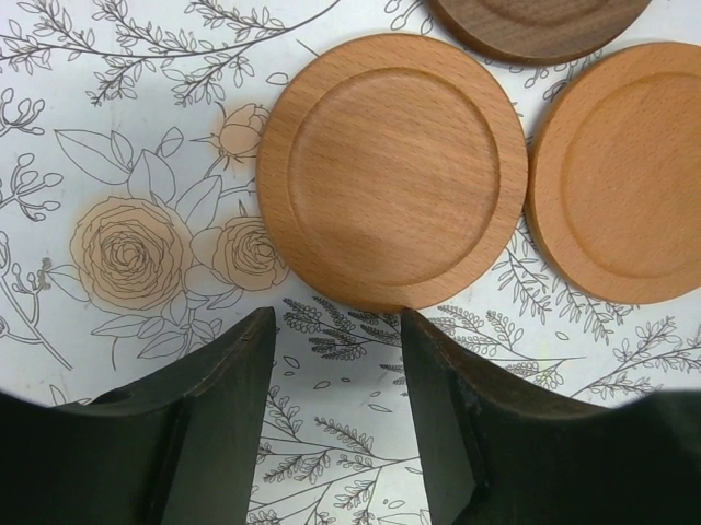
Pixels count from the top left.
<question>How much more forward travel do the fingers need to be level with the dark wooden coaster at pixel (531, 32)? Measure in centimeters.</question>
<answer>6.3</answer>
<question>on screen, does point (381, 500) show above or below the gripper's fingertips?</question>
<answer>below</answer>
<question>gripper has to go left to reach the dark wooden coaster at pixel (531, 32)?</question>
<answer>no</answer>
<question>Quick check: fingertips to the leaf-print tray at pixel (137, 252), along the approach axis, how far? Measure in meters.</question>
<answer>0.014</answer>
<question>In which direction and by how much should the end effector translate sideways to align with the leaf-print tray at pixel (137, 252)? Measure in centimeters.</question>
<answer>left by 6.7</answer>
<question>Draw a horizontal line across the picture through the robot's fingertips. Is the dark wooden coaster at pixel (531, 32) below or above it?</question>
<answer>above</answer>
